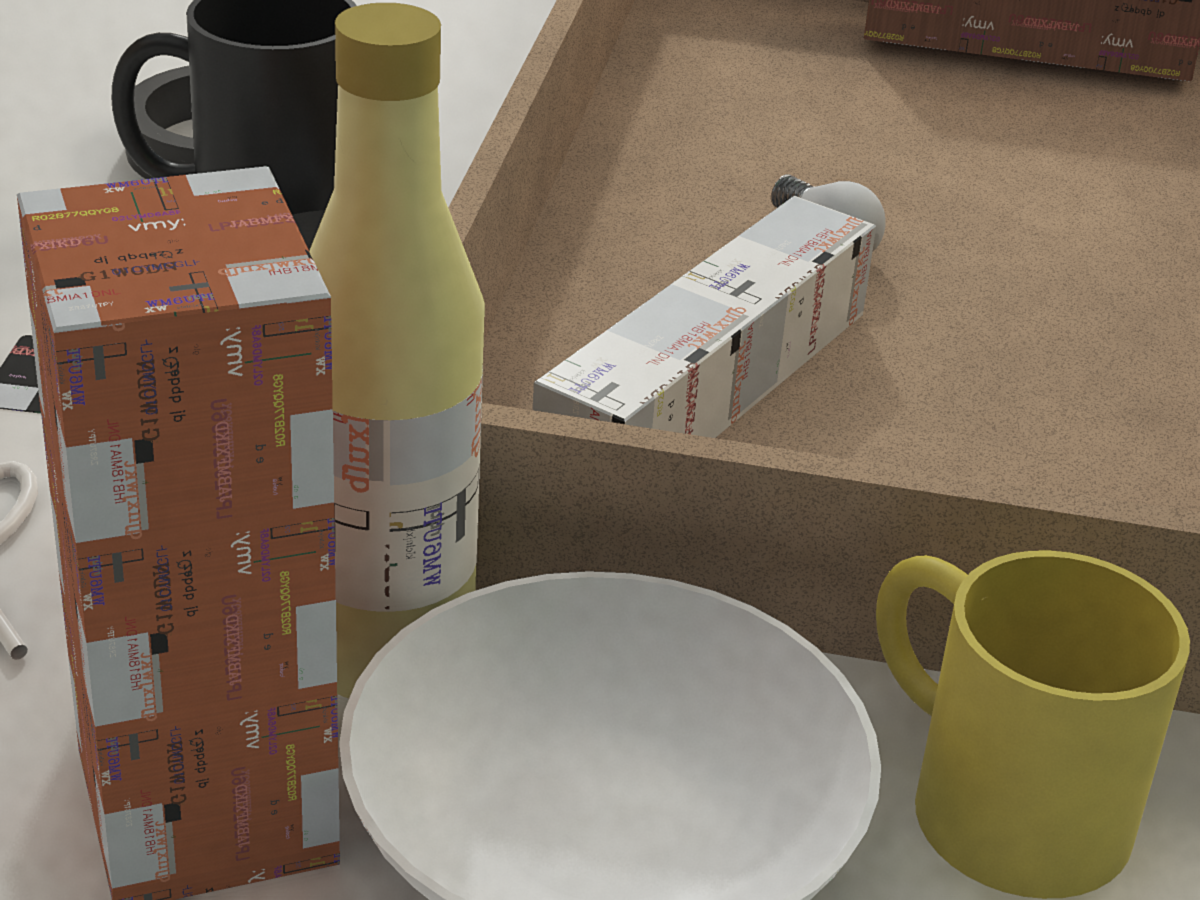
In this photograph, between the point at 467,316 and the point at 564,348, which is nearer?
the point at 467,316

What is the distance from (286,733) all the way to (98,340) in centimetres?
14.6

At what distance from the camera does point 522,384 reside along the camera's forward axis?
86.2cm

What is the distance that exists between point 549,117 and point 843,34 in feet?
0.904

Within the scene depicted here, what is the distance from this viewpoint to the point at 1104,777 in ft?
2.033

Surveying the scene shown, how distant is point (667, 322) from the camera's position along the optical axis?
2.693 feet

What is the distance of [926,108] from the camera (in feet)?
3.621

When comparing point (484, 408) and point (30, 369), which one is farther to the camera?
point (30, 369)

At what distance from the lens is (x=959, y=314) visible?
93.0 centimetres

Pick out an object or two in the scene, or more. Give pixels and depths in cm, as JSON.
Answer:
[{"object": "box", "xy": [192, 522], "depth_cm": 55.0}, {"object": "mug", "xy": [1024, 743], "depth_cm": 61.5}]

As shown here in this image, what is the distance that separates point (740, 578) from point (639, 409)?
0.081m

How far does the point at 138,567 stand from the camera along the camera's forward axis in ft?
1.811

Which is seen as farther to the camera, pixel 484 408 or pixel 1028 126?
pixel 1028 126

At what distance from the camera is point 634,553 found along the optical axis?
2.391ft

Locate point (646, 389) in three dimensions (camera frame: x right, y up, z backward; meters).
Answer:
(0.017, 0.023, -0.780)

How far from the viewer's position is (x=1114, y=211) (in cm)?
102.0

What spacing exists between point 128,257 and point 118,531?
0.071 metres

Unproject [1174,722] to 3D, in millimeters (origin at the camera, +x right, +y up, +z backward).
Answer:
(197, -94, -718)
